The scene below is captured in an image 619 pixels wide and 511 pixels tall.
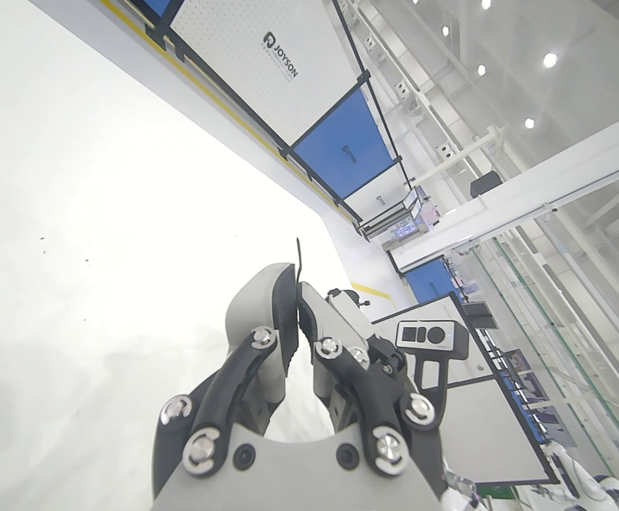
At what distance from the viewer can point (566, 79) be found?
10.776 ft

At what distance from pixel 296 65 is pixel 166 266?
7.171ft

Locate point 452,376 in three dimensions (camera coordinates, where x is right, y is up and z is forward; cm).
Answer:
(53.3, -45.2, 89.7)

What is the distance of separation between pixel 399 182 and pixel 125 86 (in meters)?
3.508

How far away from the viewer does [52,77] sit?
0.784ft

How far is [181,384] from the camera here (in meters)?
0.192

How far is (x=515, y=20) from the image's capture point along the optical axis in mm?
3509

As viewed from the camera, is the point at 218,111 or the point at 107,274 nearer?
the point at 107,274

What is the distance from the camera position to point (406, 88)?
4.969 meters

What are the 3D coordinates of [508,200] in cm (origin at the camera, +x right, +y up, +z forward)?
(257.7, 70.5, 339.5)

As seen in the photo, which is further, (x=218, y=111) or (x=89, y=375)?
(x=218, y=111)

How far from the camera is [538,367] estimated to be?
12.988 ft

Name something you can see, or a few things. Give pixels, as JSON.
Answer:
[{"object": "thin black zip tie", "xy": [299, 256]}]

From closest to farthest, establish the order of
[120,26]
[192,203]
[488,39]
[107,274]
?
[107,274], [192,203], [120,26], [488,39]

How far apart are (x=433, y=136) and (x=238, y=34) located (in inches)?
168.14

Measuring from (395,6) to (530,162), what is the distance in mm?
3832

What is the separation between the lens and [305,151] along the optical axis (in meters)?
2.616

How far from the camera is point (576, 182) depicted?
2.926 meters
